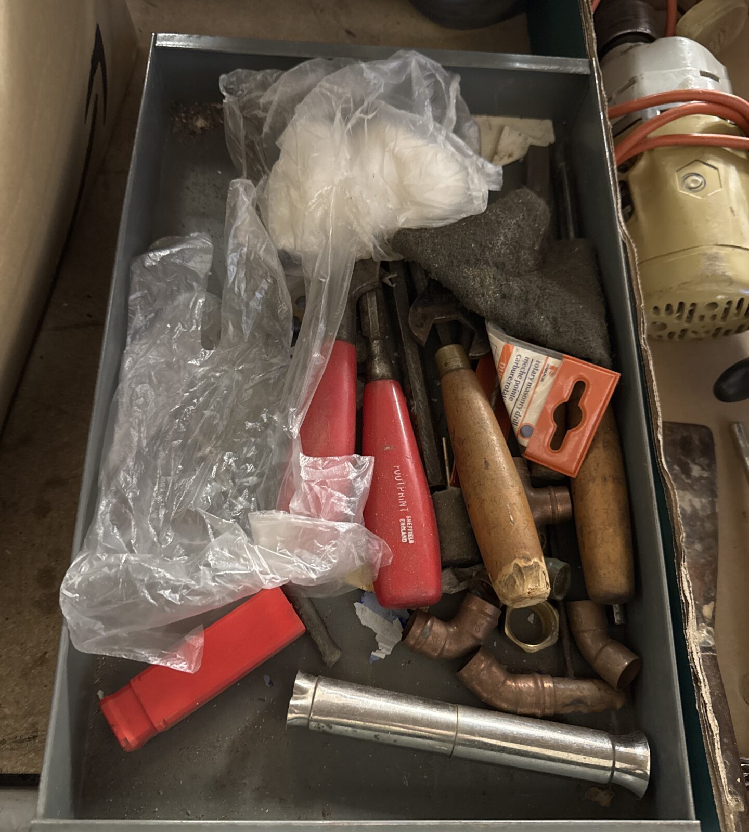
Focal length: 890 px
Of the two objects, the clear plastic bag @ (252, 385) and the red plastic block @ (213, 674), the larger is the clear plastic bag.
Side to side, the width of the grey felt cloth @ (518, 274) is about 71 mm.
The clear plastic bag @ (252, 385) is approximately 162 mm in width.
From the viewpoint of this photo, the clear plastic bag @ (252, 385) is 498 mm away.
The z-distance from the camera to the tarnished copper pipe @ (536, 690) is 455 mm.
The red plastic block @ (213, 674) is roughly 32 mm across.
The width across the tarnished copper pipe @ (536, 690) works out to 22 mm.
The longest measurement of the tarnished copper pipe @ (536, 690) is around 85 mm.
